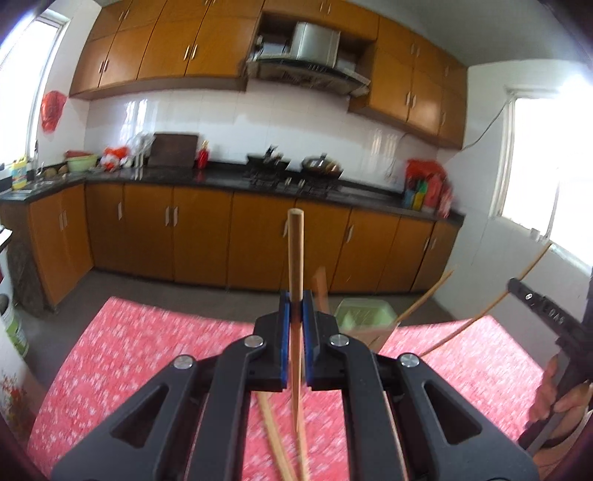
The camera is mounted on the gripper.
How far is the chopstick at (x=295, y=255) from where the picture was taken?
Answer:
0.3 ft
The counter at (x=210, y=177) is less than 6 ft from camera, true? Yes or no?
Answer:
yes
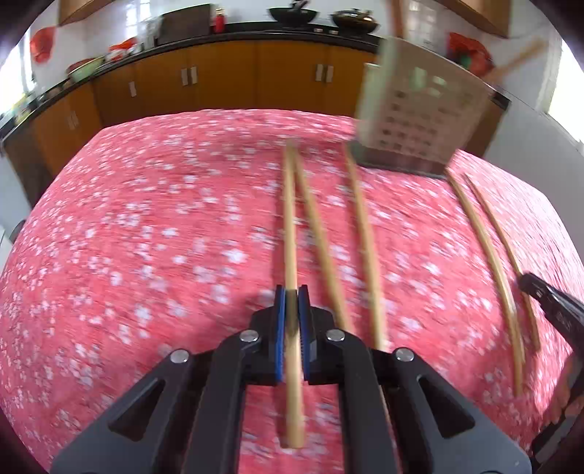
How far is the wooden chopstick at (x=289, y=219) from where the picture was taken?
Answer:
0.5 ft
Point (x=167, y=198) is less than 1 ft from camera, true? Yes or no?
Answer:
yes
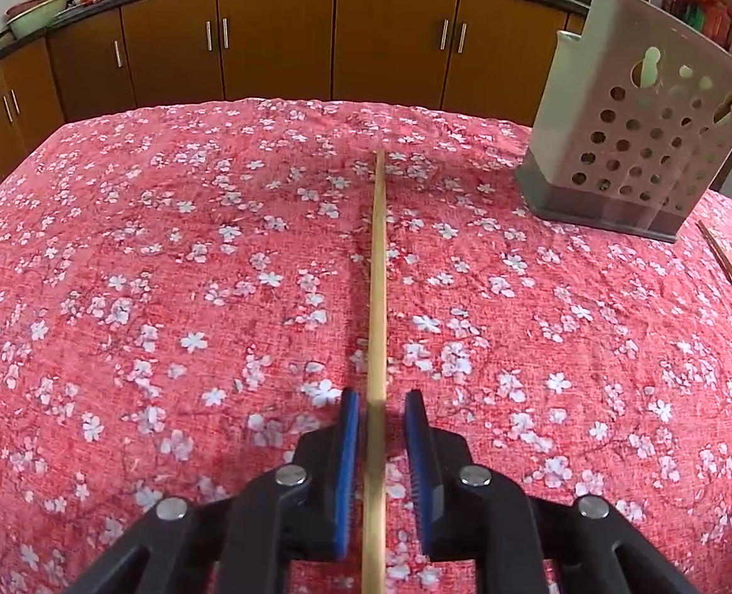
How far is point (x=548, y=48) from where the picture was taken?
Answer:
3.4 ft
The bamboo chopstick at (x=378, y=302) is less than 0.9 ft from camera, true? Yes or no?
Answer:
yes
